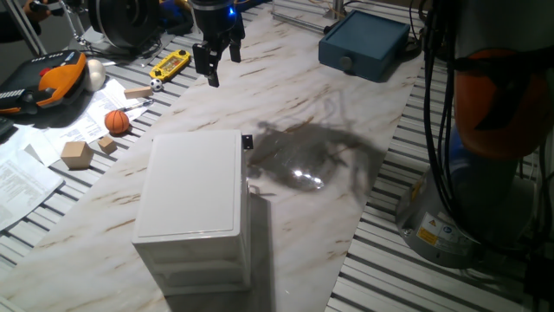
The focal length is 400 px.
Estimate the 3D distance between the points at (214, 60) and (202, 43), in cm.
4.2
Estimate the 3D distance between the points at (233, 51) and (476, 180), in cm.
52.7
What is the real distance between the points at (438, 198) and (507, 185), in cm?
10.7
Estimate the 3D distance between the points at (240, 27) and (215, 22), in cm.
10.9
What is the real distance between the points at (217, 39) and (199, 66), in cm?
6.0
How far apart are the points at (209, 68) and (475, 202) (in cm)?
52.0
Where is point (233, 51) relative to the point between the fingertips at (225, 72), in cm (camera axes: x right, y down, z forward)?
1.5, -4.5, 0.8
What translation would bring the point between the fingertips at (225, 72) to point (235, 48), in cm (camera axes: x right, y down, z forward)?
2.0, -5.0, -0.1
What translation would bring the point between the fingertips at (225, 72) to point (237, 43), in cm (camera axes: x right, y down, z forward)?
2.7, -5.5, -1.7
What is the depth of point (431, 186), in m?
0.701
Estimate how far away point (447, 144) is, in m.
0.691
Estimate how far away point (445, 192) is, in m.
0.675
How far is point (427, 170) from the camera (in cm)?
71.8
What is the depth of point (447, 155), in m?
0.683
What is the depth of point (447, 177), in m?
0.673
